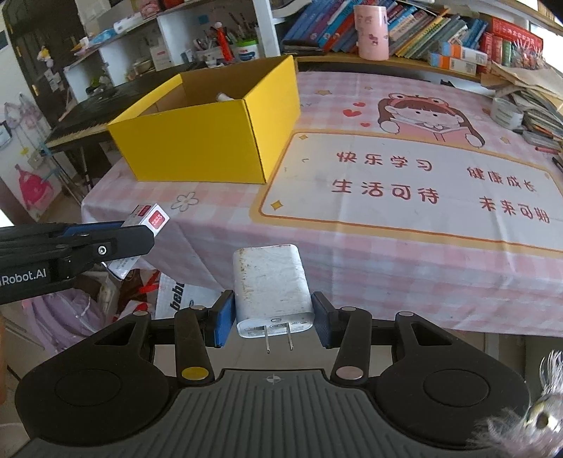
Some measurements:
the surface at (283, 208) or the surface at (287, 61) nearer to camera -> surface at (283, 208)
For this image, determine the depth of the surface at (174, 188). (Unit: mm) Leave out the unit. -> 366
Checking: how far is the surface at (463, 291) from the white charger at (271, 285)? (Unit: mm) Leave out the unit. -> 236
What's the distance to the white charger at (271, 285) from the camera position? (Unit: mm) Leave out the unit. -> 130
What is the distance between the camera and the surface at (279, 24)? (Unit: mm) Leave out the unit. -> 600
